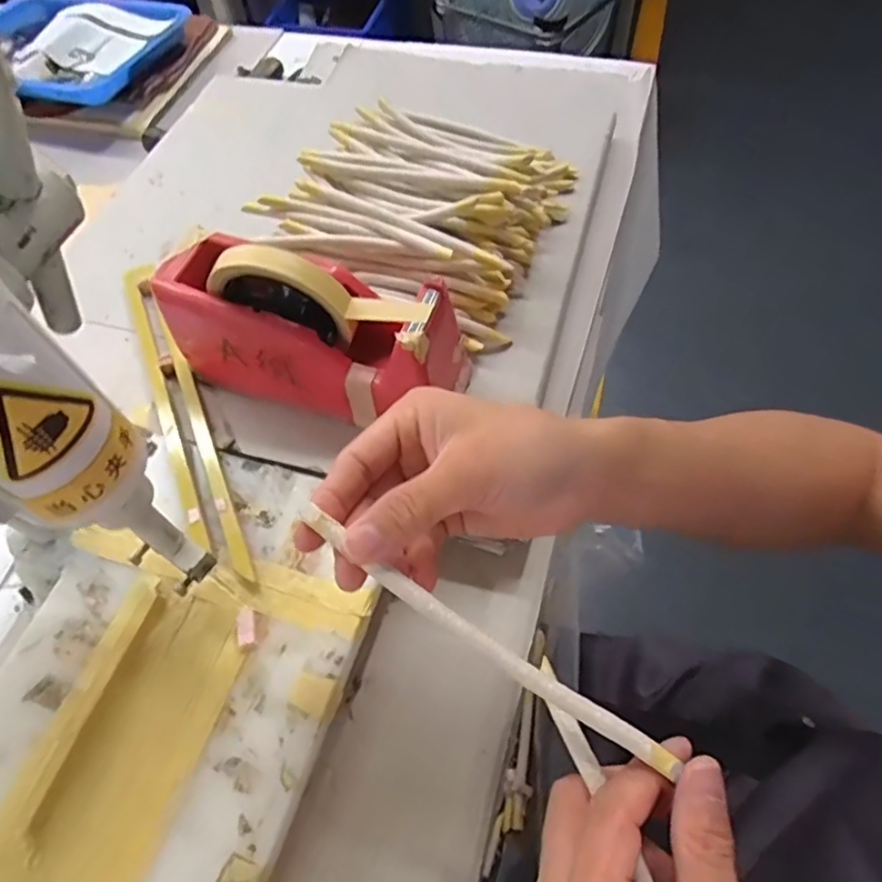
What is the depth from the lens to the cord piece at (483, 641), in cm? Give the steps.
Edge pixels: (302, 516), (678, 775)
Actual size parallel to the image plane ≈ 19.1 cm
Size in the image = √((678 - 302)² + (775 - 516)²) = 457 px
Focal length ≈ 620 px
Distance = focal length · actual size / size in the image = 620 · 19.1 / 457 = 25.9 cm
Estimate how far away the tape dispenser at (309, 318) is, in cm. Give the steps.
Edge pixels: (154, 297), (470, 369)
Actual size parallel to the image plane ≈ 21.9 cm
Size in the image = √((470 - 154)² + (369 - 297)²) = 324 px
Distance = focal length · actual size / size in the image = 620 · 21.9 / 324 = 41.9 cm
